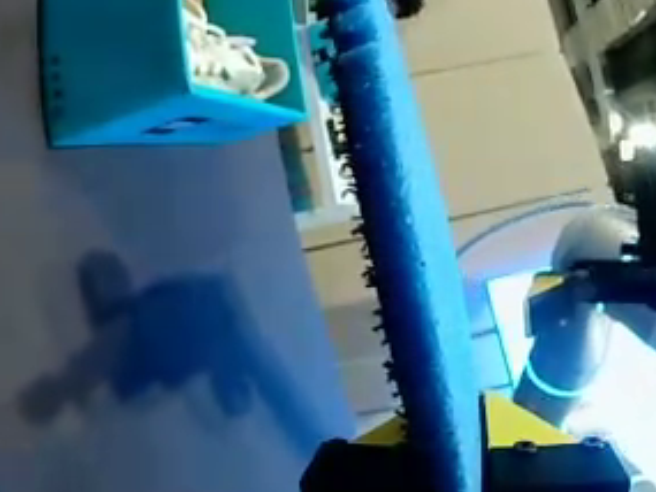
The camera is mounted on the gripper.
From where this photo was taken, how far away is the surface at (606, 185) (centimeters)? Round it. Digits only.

202

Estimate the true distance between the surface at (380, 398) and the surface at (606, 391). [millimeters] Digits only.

1039

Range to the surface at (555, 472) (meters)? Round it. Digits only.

0.06

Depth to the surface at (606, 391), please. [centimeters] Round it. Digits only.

149

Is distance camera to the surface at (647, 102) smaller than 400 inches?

yes

